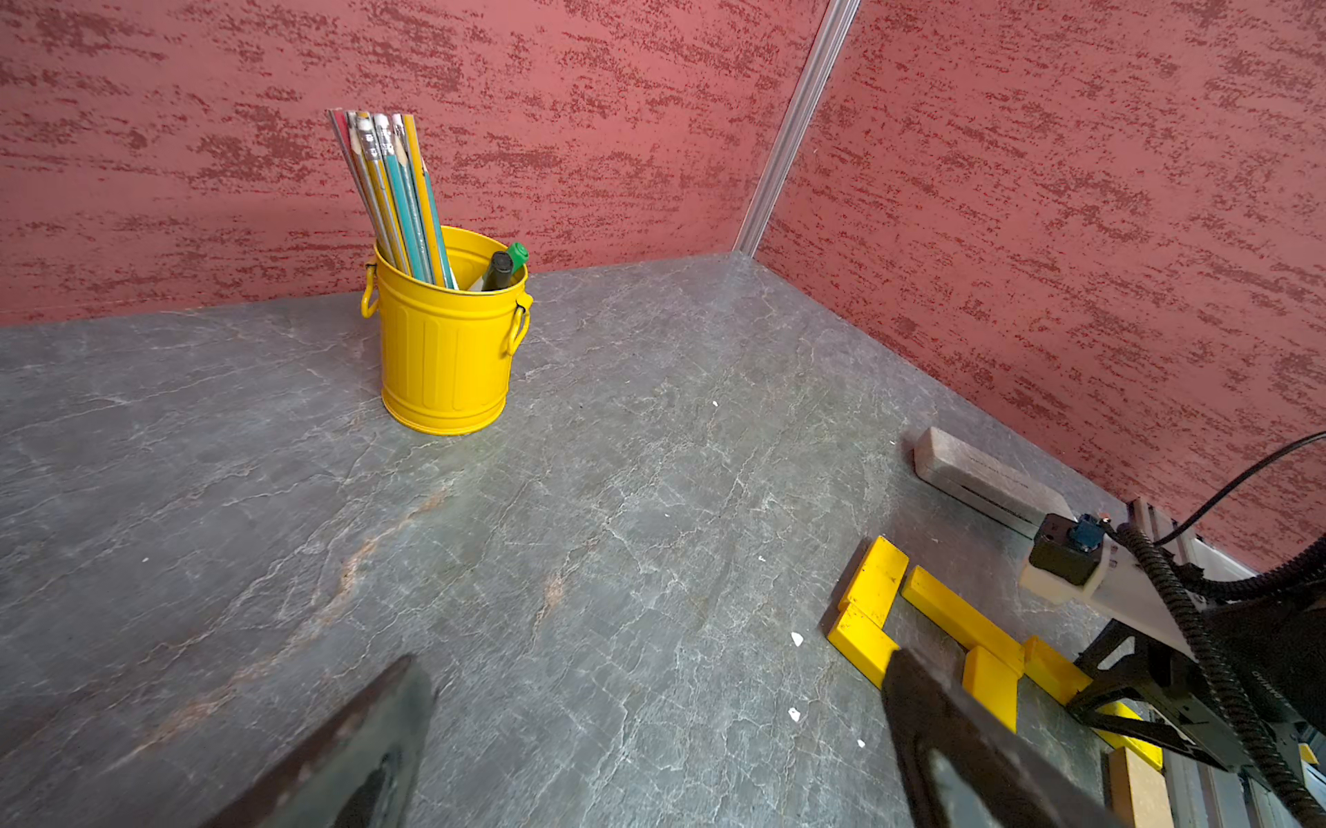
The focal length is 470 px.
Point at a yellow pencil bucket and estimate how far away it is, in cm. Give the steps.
Position in the image: (453, 334)
Endpoints: (426, 432), (458, 228)
Span in the image = √((458 - 426)² + (432 - 228)²) = 206 px
Physical span ≈ 14.7 cm
Distance from the camera = focal length · physical span / span in the image = 470 · 14.7 / 206 = 33.5 cm
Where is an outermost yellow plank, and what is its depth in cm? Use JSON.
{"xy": [872, 590], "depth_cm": 36.3}
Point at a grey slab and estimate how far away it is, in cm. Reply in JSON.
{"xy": [246, 541], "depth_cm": 25.7}
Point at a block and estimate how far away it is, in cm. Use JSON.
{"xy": [927, 593], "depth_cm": 38.0}
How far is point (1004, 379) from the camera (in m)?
0.74
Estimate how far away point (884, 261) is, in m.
0.81
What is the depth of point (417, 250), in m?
0.30
